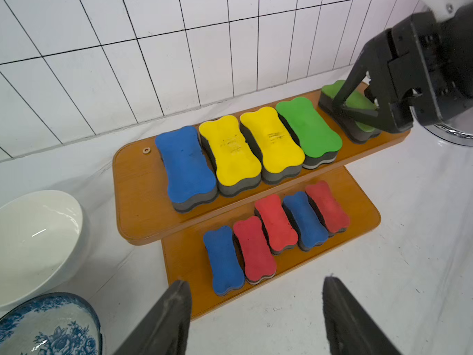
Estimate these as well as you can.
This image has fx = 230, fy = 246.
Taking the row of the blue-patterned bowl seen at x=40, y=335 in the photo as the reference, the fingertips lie above it.
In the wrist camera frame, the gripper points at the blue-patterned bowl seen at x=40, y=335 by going down.
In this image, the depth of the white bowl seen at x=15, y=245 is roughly 27.7 cm.
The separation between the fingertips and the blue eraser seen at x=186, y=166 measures 11.3 cm.
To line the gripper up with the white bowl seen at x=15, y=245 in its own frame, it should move 28.1 cm to the left and 12.6 cm down.
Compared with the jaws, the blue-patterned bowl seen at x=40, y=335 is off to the left.
